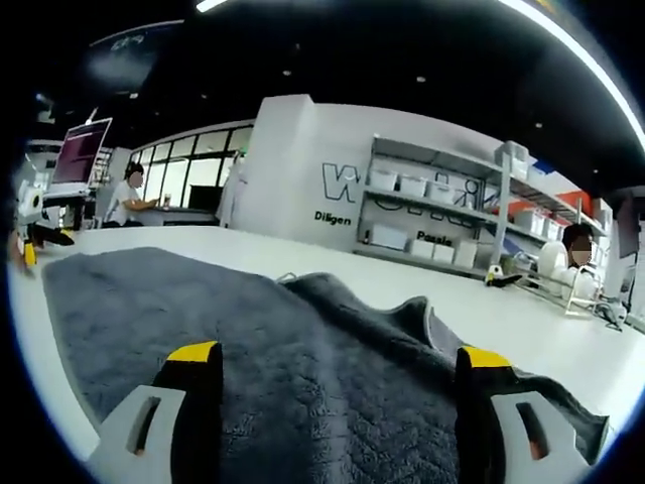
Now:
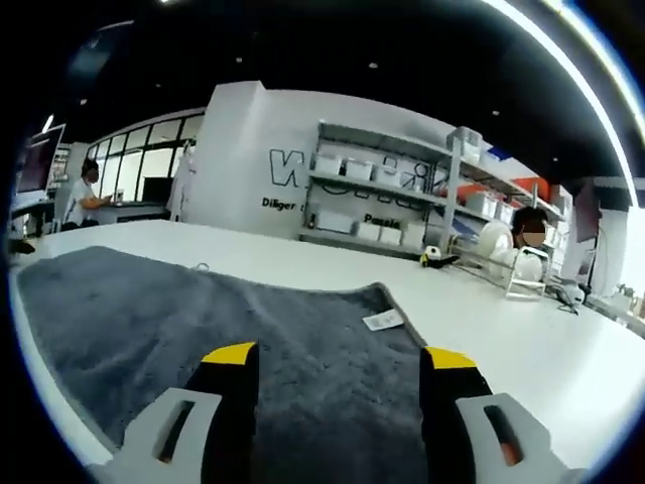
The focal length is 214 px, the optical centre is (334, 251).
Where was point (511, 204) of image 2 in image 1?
[557, 220]
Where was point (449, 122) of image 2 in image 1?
[495, 136]
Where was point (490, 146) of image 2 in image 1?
[535, 160]
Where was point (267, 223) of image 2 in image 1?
[320, 236]
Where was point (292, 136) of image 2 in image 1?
[345, 150]
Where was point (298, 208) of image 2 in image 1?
[352, 223]
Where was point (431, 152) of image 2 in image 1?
[482, 168]
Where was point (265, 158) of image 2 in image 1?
[317, 172]
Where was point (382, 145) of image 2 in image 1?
[434, 161]
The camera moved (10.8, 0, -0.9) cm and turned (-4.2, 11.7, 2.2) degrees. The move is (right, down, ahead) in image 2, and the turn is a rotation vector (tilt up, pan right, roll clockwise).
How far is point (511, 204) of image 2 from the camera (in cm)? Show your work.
Same point in image 1: (557, 220)
Lens distortion: too large to triangulate
Depth ≈ 256.3 cm
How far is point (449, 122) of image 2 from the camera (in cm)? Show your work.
Same point in image 1: (495, 136)
Lens distortion: too large to triangulate
Depth ≈ 236.6 cm
